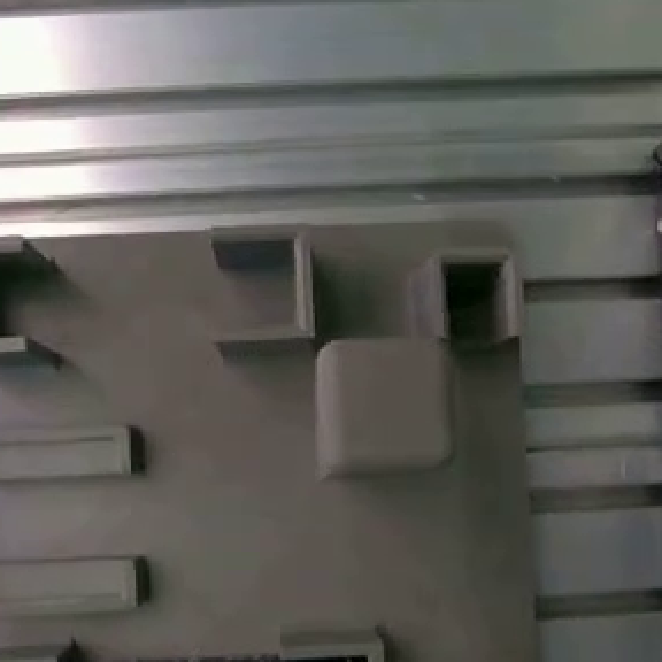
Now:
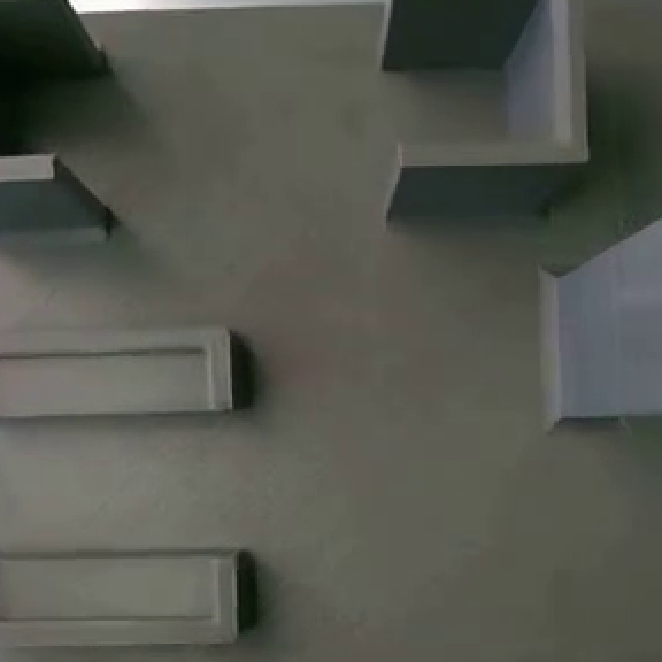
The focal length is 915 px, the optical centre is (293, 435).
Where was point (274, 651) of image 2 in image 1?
[158, 615]
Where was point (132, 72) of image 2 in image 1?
[72, 272]
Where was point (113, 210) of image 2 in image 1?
[61, 354]
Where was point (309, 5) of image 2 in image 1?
[174, 233]
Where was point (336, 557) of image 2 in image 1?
[197, 558]
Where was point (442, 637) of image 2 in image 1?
[261, 605]
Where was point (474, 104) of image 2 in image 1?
[272, 290]
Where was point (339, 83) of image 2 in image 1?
[192, 279]
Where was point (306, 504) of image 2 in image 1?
[178, 527]
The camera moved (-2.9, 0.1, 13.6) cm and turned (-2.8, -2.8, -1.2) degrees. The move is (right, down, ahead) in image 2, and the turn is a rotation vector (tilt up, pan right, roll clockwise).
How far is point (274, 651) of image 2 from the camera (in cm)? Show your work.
Same point in image 1: (158, 615)
Lens distortion: small
With the camera's turn undone = (158, 615) rotated by (2.8, 2.8, 1.2) degrees = (201, 566)
Parallax in y = 566 - 651 = -85 px
Pixels from centre = 566 - 435 = 131 px
Depth = (focal length * move down - pixels from centre * move ahead) / parallax = (915 * 0.1 - 131 * 13.6) / (-85) = (91.5 - 1781.6) / (-85) = -1690.1 / (-85) = 19.9 cm
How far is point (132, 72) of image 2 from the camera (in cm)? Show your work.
Same point in image 1: (72, 272)
Lens distortion: small
With the camera's turn undone = (72, 272) rotated by (2.8, 2.8, 1.2) degrees = (121, 223)
Parallax in y = 223 - 72 = 151 px
Pixels from centre = 223 - 435 = -212 px
Depth = (focal length * move down - pixels from centre * move ahead) / parallax = (915 * 0.1 - (-212) * 13.6) / 151 = (91.5 - (-2883.2)) / 151 = 2974.7 / 151 = 19.7 cm
